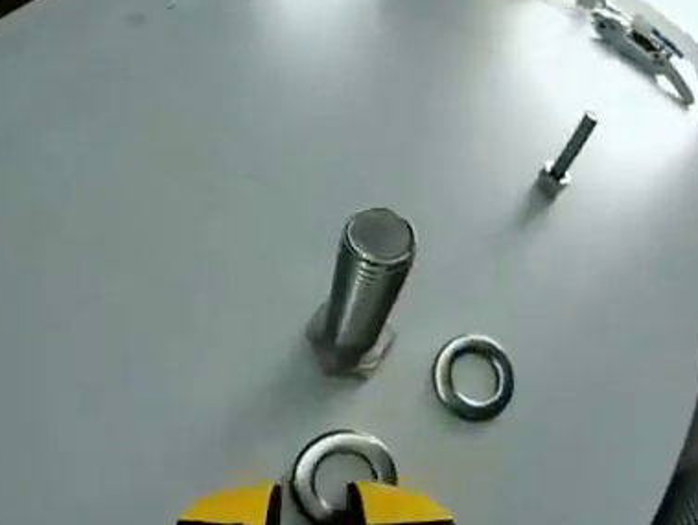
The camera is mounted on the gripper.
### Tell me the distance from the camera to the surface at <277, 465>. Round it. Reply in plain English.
The z-distance from the camera to the surface at <277, 465> is 12cm.

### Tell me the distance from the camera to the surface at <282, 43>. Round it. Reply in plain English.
The z-distance from the camera to the surface at <282, 43> is 29cm.

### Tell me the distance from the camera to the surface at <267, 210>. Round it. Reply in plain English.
The z-distance from the camera to the surface at <267, 210> is 18cm.

